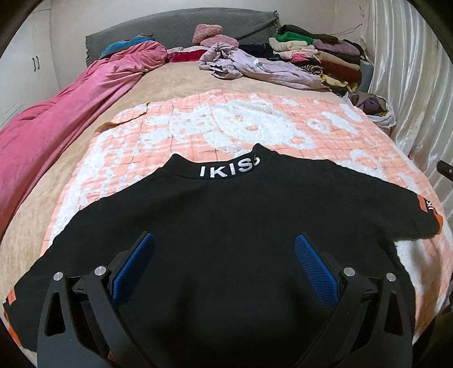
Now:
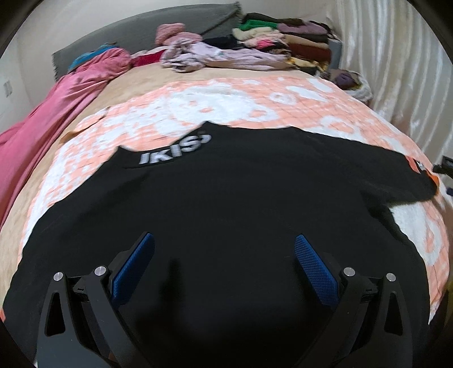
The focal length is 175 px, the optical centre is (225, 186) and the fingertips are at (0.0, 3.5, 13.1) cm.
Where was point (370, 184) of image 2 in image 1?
[382, 220]
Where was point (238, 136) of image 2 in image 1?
[284, 164]
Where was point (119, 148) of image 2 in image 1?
[176, 154]
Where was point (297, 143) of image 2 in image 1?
[329, 176]
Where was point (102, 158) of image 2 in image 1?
[151, 159]
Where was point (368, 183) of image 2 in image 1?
[380, 218]
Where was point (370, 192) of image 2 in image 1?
[380, 225]
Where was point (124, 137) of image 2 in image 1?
[171, 141]
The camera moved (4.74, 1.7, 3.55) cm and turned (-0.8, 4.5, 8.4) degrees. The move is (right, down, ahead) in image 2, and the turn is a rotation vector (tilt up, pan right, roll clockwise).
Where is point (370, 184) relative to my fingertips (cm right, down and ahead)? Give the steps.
In image 1: (382, 220)
Lens distortion: too large to triangulate
Depth by eye ≈ 16.1 cm
Right of the camera ≈ 18.1 cm
Down from the camera ≈ -0.2 cm
From the fingertips = (right, down, depth) − fingertips = (18.1, -0.2, 16.1) − (0.0, 3.5, 13.1) = (18.1, -3.7, 3.0) cm
Would the fingertips close on that exact spot? no
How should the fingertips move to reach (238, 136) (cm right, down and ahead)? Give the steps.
In image 1: (284, 164)
Lens distortion: too large to triangulate
Depth by eye ≈ 22.8 cm
Right of the camera ≈ 1.8 cm
Down from the camera ≈ -6.7 cm
From the fingertips = (right, down, depth) − fingertips = (1.8, -6.7, 22.8) − (0.0, 3.5, 13.1) = (1.8, -10.2, 9.7) cm
Would the fingertips close on that exact spot? no
